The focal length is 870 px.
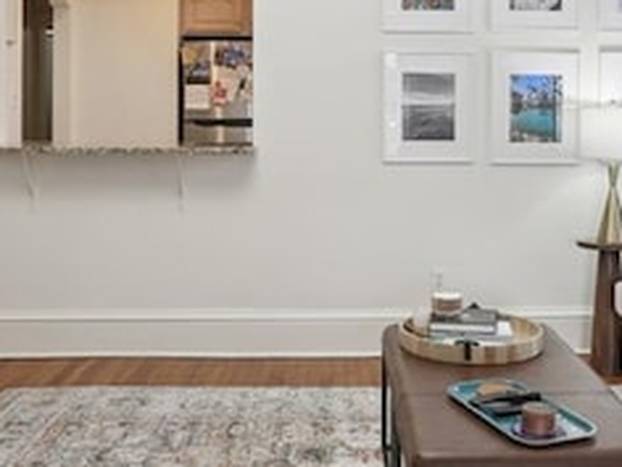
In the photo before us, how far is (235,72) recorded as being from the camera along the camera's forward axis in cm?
628

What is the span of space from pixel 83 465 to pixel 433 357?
1.34m

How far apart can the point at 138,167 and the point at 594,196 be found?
7.75 feet

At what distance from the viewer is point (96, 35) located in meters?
6.09

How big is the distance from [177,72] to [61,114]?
2.77 ft

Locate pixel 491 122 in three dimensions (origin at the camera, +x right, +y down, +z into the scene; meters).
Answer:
(0.93, -0.57, 4.40)

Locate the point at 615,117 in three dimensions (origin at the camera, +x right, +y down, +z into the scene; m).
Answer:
(1.44, -0.55, 4.02)

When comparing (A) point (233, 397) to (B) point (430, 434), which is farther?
(A) point (233, 397)

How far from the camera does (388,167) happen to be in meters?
4.48

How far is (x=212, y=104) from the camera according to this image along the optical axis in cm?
628

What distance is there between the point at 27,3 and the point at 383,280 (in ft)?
12.0

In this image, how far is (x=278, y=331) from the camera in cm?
460

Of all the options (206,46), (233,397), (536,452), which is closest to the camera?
(536,452)

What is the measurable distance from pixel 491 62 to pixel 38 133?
362cm

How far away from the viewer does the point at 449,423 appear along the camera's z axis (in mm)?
2227

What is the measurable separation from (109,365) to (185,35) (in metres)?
2.76

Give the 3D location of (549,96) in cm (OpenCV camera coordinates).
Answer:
(123, -71, 438)

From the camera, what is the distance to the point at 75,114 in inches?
242

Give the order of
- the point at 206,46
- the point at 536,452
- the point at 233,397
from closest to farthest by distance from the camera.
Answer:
the point at 536,452 → the point at 233,397 → the point at 206,46

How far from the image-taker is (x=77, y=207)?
4.58 metres

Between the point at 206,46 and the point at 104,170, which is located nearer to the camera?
the point at 104,170

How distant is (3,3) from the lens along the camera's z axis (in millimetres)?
4453

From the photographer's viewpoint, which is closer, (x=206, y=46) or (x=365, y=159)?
(x=365, y=159)
